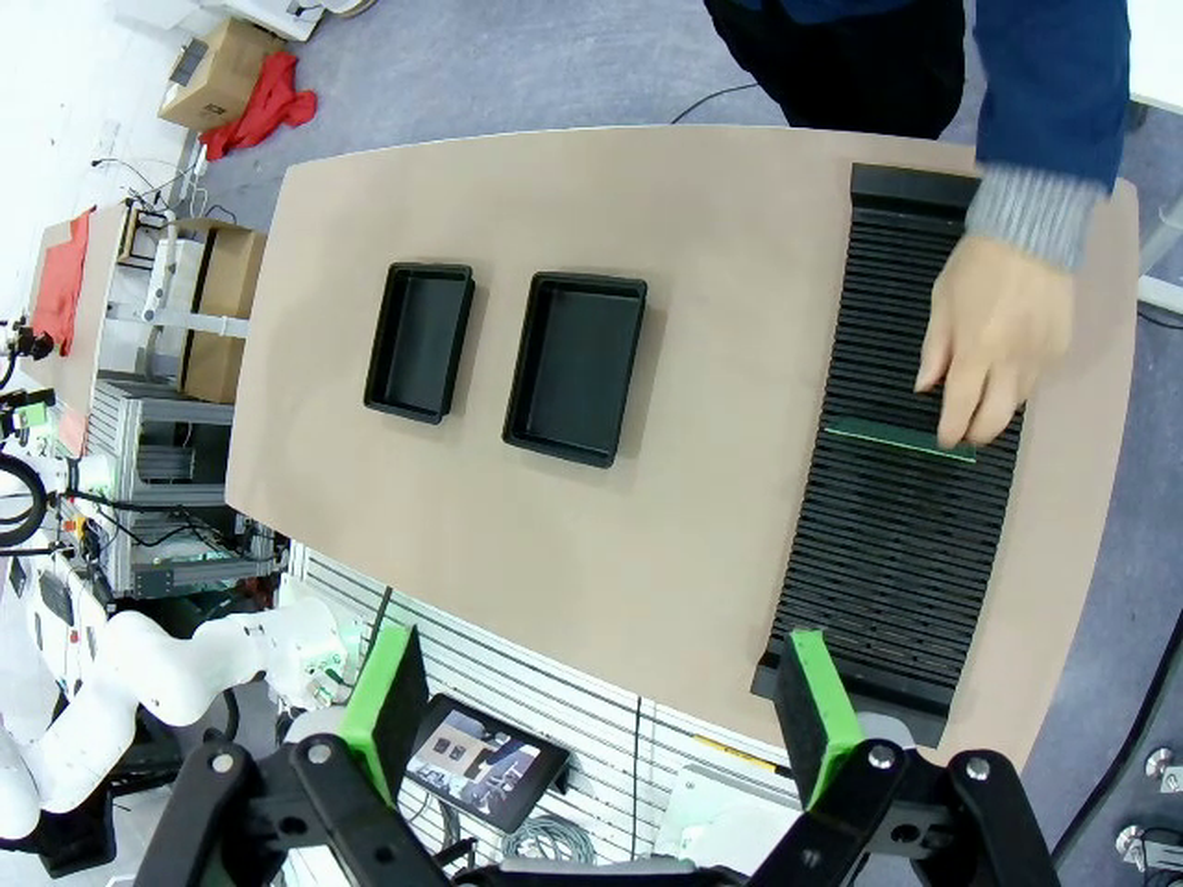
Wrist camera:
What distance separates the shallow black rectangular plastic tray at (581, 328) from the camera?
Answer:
~27.4 inches.
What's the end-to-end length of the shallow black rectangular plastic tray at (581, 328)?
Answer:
~7.5 inches.
